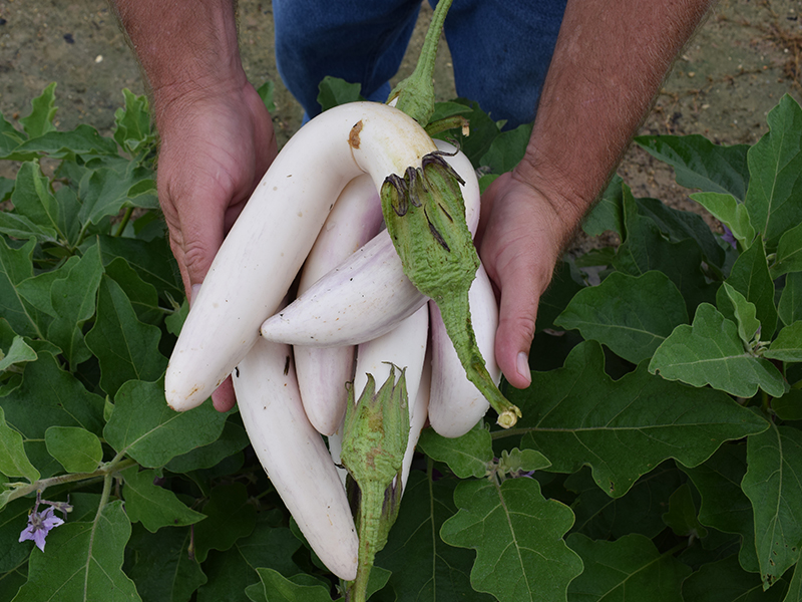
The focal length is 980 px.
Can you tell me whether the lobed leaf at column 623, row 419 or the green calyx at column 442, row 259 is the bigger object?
lobed leaf
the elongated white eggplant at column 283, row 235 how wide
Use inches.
1.9
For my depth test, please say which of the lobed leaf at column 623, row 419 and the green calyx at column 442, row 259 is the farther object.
lobed leaf
